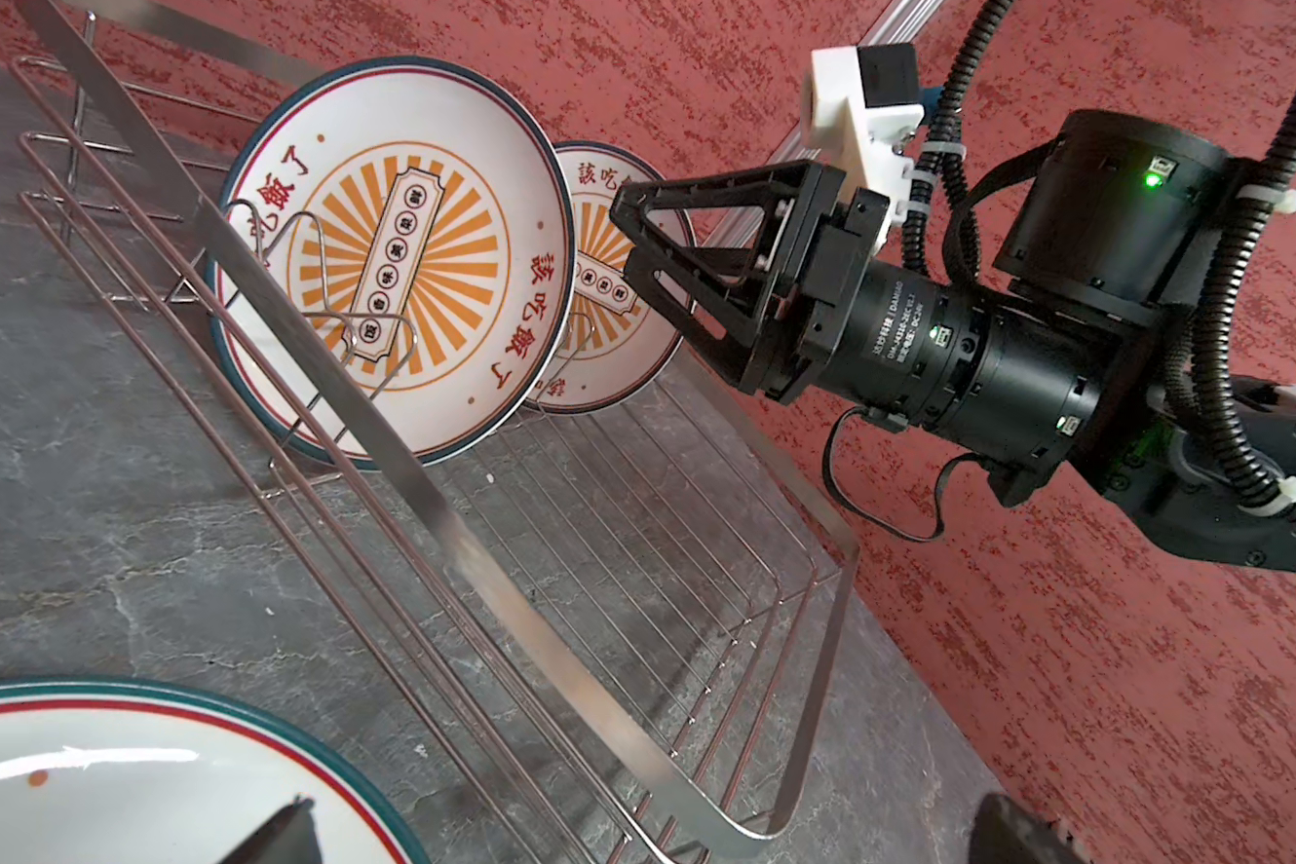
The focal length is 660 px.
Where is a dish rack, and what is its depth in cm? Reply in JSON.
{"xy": [590, 592], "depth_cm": 41.2}
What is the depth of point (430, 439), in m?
0.296
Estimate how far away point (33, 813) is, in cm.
16.4
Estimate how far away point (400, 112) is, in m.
0.315
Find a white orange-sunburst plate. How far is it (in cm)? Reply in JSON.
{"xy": [401, 150], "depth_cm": 31.8}
